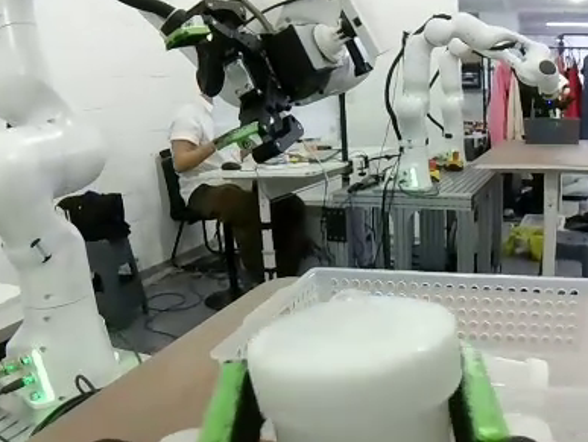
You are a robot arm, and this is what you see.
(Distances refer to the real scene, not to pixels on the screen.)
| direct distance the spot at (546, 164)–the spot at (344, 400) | 2087 mm |
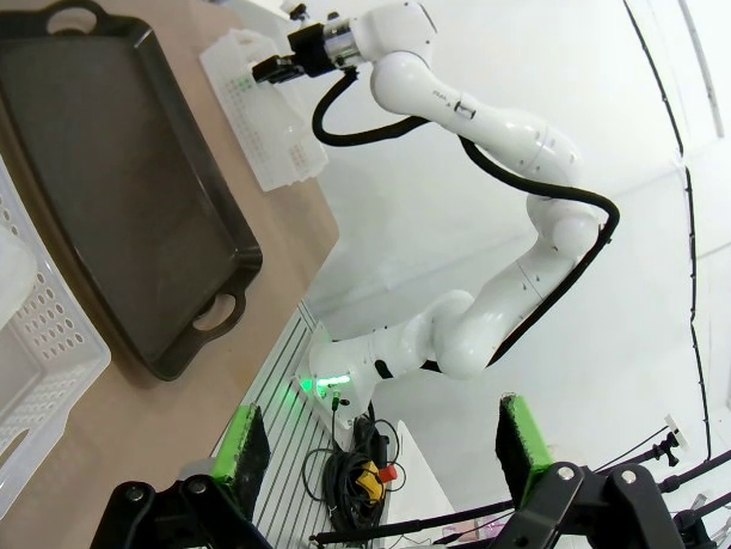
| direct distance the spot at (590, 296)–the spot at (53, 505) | 1799 mm |
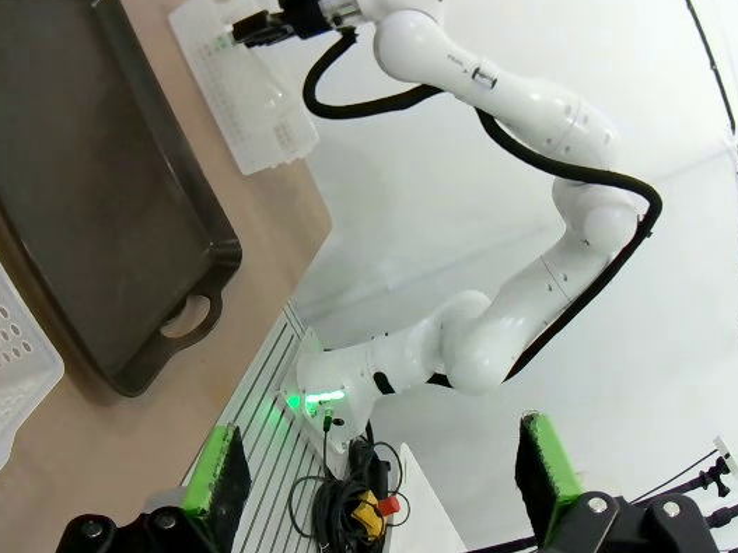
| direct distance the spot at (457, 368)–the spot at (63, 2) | 778 mm |
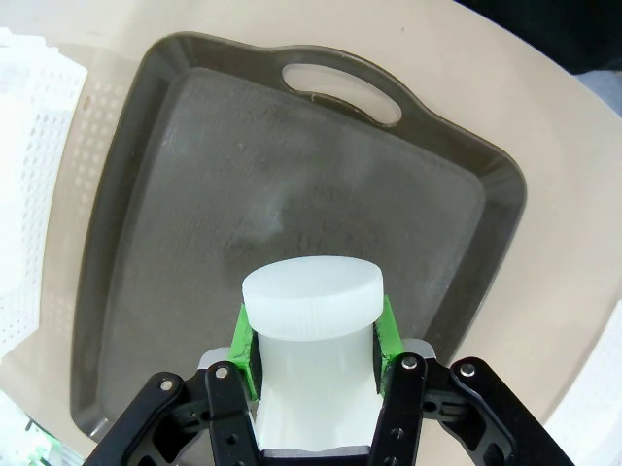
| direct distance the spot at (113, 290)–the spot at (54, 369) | 154 mm |
